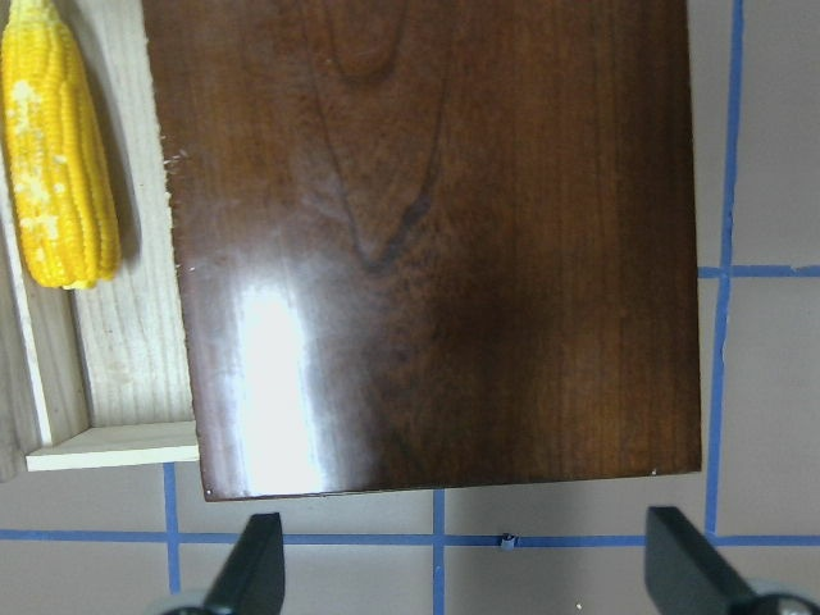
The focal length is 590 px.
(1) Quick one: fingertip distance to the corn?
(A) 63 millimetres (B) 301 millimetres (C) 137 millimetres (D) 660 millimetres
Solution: (B) 301 millimetres
